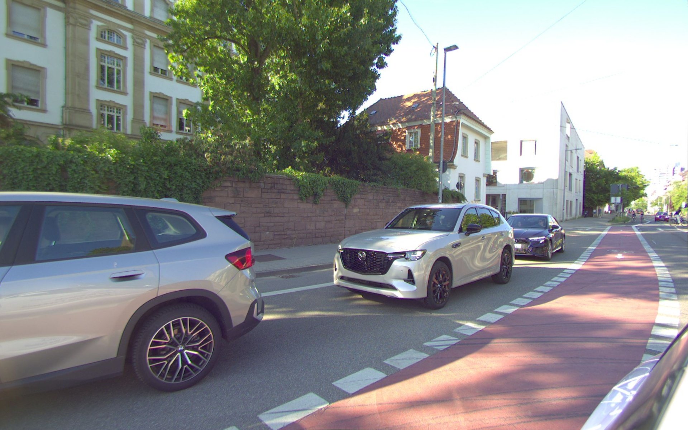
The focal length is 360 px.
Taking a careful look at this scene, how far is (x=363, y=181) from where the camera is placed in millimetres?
15551

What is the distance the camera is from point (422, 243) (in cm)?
538

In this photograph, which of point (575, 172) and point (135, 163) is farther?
point (575, 172)

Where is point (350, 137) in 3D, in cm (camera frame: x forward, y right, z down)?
(1973, 60, -392)

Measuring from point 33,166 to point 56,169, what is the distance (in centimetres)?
39

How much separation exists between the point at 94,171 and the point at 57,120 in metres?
22.4

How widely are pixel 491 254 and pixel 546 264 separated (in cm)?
404

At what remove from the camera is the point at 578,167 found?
54175 millimetres

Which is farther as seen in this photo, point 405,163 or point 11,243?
point 405,163

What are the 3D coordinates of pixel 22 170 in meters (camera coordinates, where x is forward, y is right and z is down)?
(7.67, -6.83, -0.84)

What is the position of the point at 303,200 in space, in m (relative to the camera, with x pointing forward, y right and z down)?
(12.74, -1.29, -0.37)

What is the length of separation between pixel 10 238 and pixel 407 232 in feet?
15.9

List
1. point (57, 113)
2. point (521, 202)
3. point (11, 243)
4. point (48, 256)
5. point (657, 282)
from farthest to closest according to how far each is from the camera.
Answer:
point (521, 202)
point (57, 113)
point (657, 282)
point (48, 256)
point (11, 243)

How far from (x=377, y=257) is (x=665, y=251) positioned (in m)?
13.4

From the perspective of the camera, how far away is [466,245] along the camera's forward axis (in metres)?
6.13

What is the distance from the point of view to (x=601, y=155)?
67.2 m

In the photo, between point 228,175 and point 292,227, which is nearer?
point 228,175

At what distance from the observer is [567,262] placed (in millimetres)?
10310

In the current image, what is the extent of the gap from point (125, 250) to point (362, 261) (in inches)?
140

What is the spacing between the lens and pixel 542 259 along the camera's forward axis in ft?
35.5

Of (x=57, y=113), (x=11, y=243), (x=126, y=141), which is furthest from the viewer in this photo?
(x=57, y=113)

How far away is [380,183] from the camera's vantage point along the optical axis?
16.6m

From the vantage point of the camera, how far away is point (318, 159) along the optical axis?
16228 mm
